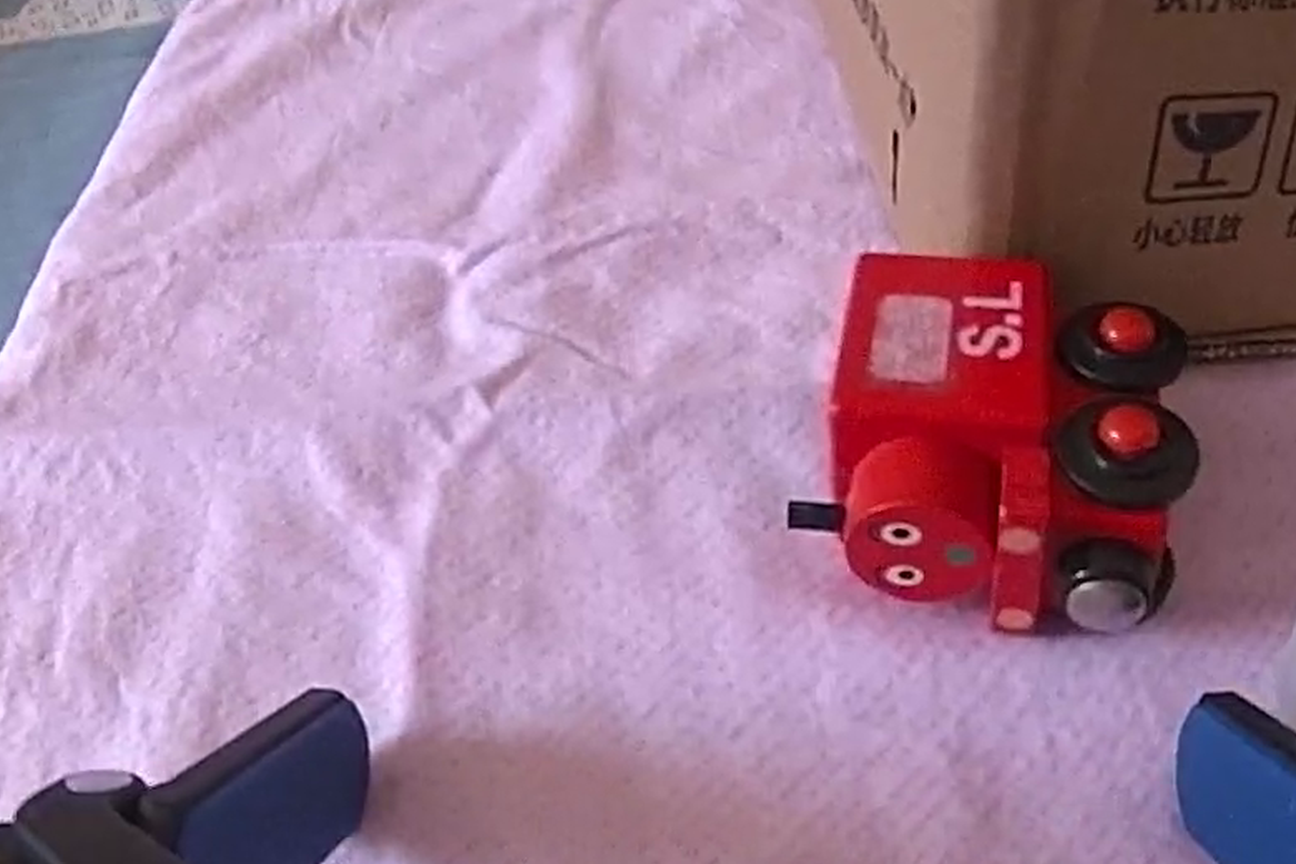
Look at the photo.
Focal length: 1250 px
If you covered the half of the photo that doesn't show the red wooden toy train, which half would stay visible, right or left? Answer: right
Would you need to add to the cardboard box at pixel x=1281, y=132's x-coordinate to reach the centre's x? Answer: no
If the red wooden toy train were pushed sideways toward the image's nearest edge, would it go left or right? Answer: right
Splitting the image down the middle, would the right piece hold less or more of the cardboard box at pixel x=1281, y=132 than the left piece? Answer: more
